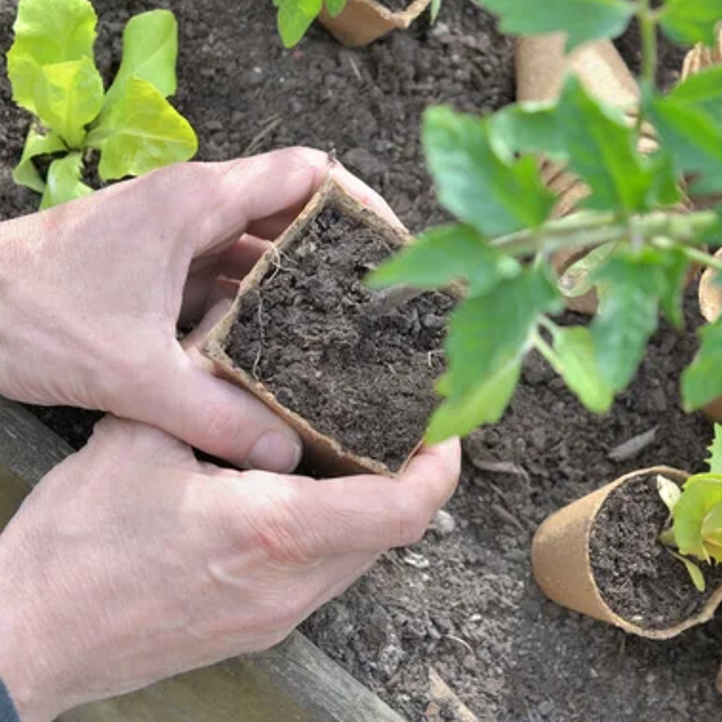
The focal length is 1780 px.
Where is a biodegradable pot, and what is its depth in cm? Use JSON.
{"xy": [233, 372], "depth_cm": 53.8}
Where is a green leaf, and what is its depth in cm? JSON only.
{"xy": [490, 351], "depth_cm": 38.7}
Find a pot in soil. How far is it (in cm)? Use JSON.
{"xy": [336, 340], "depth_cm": 55.7}
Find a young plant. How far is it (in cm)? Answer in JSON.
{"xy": [86, 98], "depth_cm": 60.5}
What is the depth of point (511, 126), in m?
0.397
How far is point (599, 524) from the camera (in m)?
0.603
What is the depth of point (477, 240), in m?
0.392
